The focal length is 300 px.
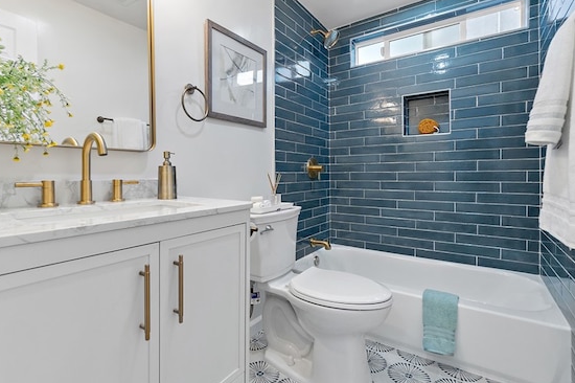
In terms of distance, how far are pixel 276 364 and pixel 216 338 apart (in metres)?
0.82

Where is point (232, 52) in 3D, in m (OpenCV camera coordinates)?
(-0.34, -0.86, 1.83)

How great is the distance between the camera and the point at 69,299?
2.25ft

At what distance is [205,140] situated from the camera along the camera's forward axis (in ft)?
5.55

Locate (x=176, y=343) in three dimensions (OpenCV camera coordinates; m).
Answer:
(-0.35, 0.48, 0.94)

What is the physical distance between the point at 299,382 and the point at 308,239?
1.16 meters

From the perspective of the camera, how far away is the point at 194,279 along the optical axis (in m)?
0.98

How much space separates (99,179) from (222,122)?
784 millimetres

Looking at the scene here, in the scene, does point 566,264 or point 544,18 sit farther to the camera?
point 544,18

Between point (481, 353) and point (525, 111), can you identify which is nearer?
point (481, 353)

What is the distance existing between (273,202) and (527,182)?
1.82 m

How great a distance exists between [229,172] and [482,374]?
1840 mm

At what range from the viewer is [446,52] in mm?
2379

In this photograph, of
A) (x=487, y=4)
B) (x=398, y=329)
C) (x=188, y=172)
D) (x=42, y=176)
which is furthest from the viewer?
(x=487, y=4)

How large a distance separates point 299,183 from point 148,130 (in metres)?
1.35

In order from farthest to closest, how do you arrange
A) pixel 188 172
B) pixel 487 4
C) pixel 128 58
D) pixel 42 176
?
pixel 487 4 > pixel 188 172 > pixel 128 58 > pixel 42 176

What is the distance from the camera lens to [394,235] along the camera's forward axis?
8.63ft

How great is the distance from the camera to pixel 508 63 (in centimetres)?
216

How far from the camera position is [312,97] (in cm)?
267

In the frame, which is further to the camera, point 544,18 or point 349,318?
point 544,18

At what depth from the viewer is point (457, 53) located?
234 centimetres

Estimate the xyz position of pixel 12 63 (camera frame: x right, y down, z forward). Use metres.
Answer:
(-0.83, -0.39, 0.89)

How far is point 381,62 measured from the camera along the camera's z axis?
2.64 metres
